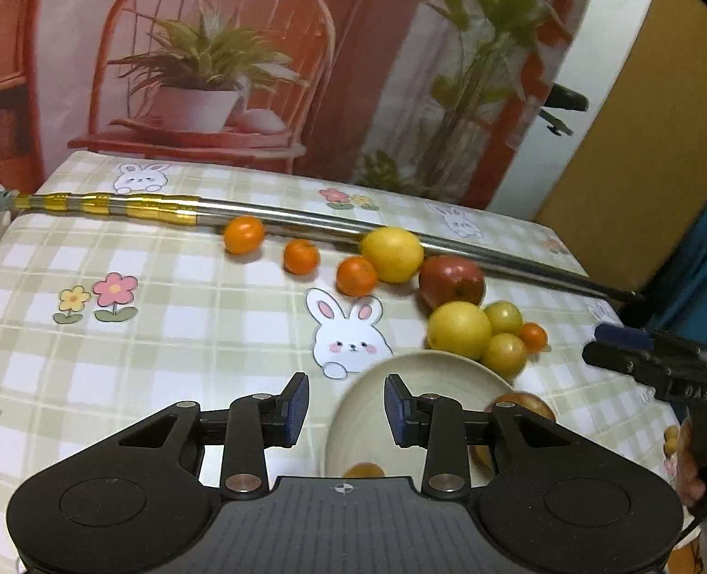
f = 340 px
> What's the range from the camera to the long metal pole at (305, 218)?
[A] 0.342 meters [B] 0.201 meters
[A]
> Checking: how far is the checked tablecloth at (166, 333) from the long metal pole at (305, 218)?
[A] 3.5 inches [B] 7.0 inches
[B]
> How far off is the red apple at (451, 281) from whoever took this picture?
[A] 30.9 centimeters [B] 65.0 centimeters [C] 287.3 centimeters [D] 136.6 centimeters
[A]
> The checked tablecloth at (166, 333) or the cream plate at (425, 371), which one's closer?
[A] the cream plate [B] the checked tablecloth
[B]
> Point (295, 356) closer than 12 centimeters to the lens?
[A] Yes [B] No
[B]
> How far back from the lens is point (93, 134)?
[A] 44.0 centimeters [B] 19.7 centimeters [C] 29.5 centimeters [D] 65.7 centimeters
[A]
